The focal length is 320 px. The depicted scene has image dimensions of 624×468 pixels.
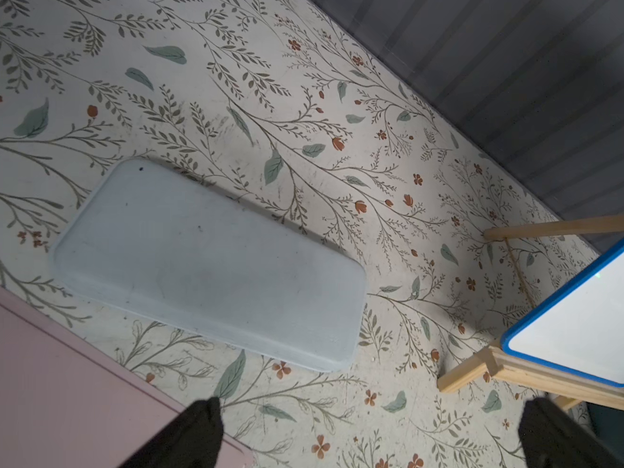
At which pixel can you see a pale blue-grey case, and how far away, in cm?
[217,264], 23.5 cm

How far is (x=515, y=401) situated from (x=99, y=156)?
458 mm

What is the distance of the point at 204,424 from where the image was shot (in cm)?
9.6

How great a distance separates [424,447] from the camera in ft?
0.902

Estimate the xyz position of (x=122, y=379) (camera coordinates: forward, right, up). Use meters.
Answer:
(0.219, -0.113, -0.083)

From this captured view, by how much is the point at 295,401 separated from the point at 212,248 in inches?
4.90

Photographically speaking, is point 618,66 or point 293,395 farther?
point 618,66

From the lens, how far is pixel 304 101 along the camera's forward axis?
366mm

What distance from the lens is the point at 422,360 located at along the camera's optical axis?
0.306 m

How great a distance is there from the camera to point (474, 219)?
42.1 centimetres

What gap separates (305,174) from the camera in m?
0.330

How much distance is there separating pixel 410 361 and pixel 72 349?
255 millimetres

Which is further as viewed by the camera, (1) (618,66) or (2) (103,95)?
(1) (618,66)

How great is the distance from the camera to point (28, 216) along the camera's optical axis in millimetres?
233

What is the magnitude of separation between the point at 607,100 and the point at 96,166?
0.606m

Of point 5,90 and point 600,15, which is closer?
point 5,90

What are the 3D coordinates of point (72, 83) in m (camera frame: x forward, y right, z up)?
(0.274, -0.175, 0.106)

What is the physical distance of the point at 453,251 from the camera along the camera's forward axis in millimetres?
381
